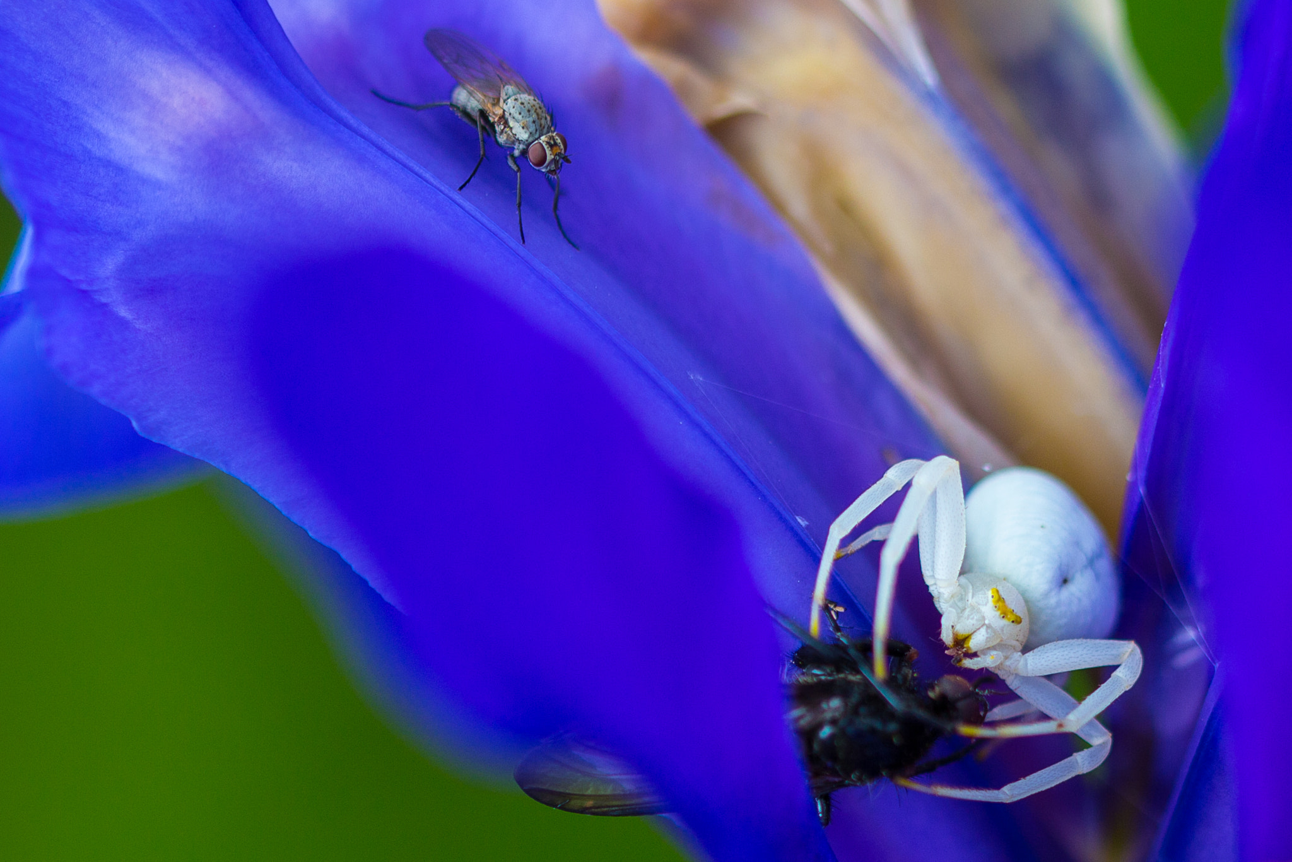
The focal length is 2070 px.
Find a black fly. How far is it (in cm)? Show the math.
Location: (822, 726)
Edges: (523, 789), (977, 691)
Apparent size = √((977 − 523)² + (789 − 691)²) = 464 px
True size ≈ 1.2 cm
Distance from the camera = focal length × true size / apparent size = 2070 × 1.2 / 464 = 5.4 cm
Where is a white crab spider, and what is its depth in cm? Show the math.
Location: (1002, 597)
Edges: (906, 463), (1108, 752)
Apparent size = √((1108 − 906)² + (752 − 463)²) = 353 px
True size ≈ 1.0 cm
Distance from the camera = focal length × true size / apparent size = 2070 × 1.0 / 353 = 5.9 cm
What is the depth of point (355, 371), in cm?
5.0
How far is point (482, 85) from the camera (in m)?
0.06
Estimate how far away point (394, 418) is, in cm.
4.9
